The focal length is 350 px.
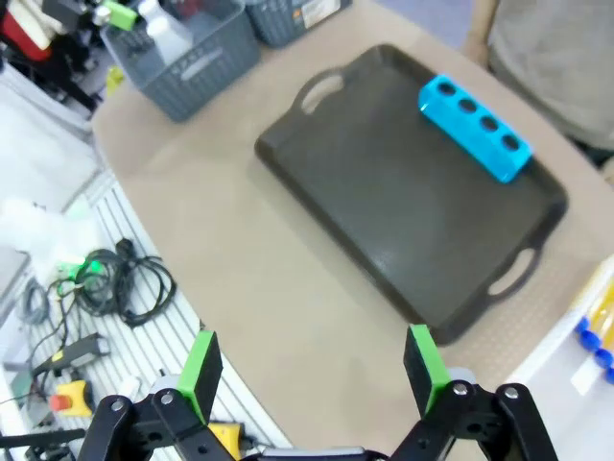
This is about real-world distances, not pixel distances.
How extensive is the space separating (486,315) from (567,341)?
129mm

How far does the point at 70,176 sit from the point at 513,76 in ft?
6.69

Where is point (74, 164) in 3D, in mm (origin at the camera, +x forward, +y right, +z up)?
(1596, -1288, 400)

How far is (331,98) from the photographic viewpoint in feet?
1.73

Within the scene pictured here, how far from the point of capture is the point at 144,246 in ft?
2.27

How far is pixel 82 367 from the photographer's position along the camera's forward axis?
2.135ft

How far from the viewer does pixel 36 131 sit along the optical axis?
128.4 cm

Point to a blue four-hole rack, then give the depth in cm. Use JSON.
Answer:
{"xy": [475, 130], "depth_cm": 40.7}

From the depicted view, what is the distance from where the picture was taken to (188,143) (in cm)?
57.1

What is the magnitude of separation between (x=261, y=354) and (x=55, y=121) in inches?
79.60

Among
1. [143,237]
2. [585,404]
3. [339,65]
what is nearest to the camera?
[585,404]

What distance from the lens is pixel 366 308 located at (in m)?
0.43

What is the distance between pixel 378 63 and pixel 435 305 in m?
0.39

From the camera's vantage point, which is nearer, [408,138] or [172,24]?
[408,138]

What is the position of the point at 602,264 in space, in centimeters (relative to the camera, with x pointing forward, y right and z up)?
(35.5, 40.5, -3.8)

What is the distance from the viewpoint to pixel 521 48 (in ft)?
1.47

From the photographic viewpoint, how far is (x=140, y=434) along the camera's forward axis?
9.7cm
